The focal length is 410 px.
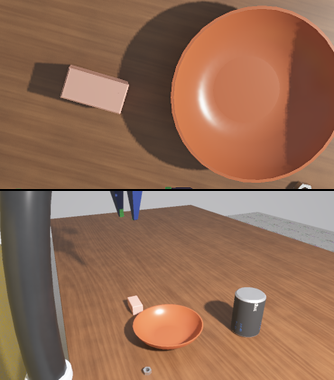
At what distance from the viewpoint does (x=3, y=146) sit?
425 mm

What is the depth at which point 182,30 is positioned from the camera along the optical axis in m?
0.433

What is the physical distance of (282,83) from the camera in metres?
0.456

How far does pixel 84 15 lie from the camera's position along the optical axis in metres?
0.414

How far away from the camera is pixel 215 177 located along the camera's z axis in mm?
468

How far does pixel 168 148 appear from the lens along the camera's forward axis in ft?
1.488
